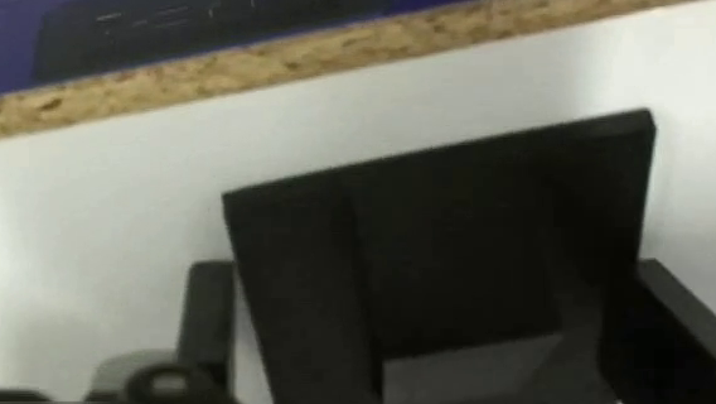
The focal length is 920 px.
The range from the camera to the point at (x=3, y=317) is 160 millimetres.
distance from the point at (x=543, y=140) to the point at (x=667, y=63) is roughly 21 millimetres
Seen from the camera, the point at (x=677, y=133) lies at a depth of 156 millimetres.
